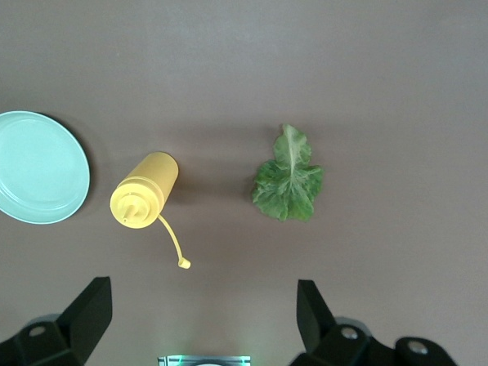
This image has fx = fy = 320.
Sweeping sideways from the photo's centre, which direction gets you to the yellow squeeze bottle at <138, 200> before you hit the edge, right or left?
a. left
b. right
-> a. left
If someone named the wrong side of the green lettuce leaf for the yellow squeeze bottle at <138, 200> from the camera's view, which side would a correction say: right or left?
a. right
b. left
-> b. left
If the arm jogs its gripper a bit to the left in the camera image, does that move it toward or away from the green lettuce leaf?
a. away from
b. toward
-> a. away from
